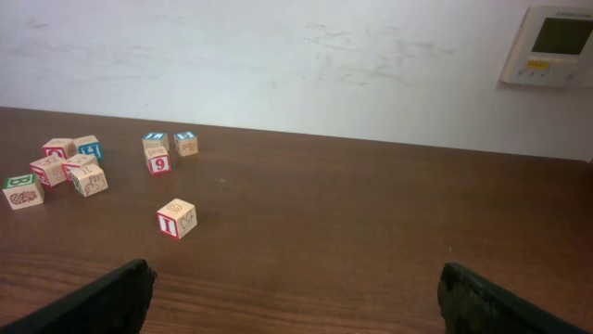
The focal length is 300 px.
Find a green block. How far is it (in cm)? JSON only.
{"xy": [17, 181], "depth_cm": 36.7}
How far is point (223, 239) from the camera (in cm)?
34.5
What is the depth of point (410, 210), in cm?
41.8
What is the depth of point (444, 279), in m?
0.09
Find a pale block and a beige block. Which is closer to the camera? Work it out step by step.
Pale block: pixel (89, 179), depth ~ 39.2 cm
Beige block: pixel (176, 214), depth ~ 33.1 cm
Compare the depths: 33.1 < 39.2
Closer: beige block
